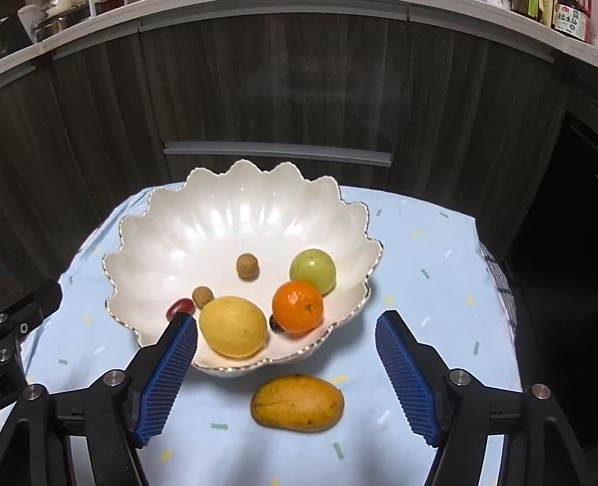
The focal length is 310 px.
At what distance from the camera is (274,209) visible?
1.304 ft

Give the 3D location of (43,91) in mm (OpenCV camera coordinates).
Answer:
(-745, -442, 579)

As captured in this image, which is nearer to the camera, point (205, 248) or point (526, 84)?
point (205, 248)

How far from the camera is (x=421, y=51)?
1.600 ft

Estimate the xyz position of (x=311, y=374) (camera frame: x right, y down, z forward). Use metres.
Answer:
(0.012, 0.120, 0.263)

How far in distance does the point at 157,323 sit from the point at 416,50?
2.075 feet

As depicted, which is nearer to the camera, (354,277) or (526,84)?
(354,277)

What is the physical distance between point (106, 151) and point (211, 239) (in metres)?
0.664

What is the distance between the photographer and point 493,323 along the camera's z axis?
28.0 cm

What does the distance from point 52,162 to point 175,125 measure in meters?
0.452

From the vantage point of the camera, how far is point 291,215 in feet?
1.284

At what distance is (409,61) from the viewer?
509 millimetres

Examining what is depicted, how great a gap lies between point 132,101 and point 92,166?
321 mm

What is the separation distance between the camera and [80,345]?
0.263 metres

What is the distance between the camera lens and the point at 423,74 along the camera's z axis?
521 mm

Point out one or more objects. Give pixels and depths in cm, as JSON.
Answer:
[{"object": "mango", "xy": [297, 402], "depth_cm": 21.6}, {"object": "lemon", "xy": [232, 325], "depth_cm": 24.1}, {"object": "white scalloped bowl", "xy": [231, 209], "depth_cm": 39.8}, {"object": "green fruit", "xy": [312, 271], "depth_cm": 29.7}]

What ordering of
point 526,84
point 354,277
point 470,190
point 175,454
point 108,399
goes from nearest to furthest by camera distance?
1. point 108,399
2. point 175,454
3. point 354,277
4. point 526,84
5. point 470,190

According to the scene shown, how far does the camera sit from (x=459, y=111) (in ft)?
1.825
